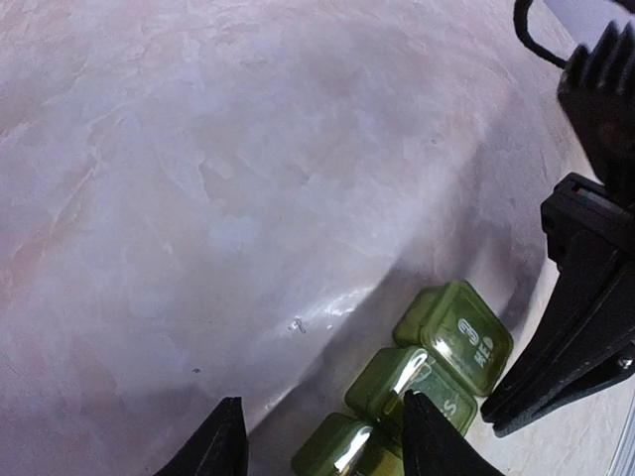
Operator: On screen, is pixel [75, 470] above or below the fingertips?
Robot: Below.
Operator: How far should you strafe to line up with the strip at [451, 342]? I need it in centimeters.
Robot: Right 4.3 cm.
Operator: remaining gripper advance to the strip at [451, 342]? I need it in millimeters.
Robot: 18 mm.
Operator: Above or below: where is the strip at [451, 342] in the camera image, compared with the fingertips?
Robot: Above.
